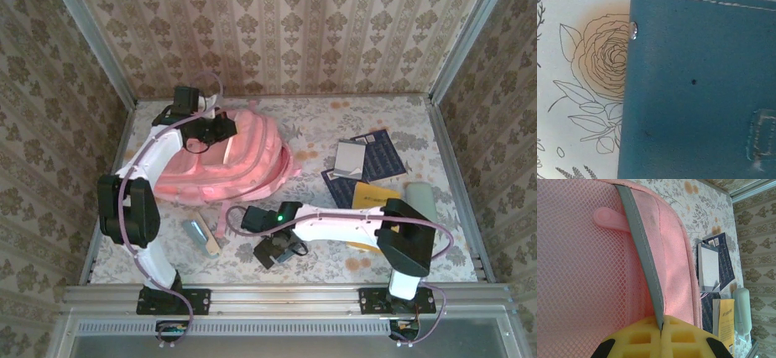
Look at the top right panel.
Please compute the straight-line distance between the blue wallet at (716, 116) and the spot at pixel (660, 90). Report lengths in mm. ~25 millimetres
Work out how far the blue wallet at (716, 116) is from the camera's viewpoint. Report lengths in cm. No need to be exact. Its depth is about 11 centimetres.
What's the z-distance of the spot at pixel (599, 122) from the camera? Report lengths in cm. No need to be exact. Its depth is about 13 centimetres.
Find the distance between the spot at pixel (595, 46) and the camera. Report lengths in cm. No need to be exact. It's about 12 centimetres away.
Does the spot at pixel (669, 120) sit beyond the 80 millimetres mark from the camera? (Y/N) Y
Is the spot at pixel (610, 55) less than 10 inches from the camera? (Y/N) Y
